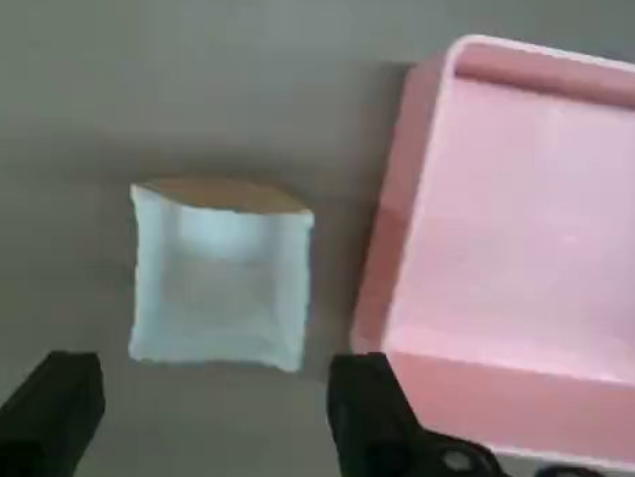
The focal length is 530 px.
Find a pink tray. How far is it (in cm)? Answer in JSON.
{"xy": [553, 249], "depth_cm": 40.6}
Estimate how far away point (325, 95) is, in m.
0.381
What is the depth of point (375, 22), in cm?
37.2
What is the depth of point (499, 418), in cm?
35.4
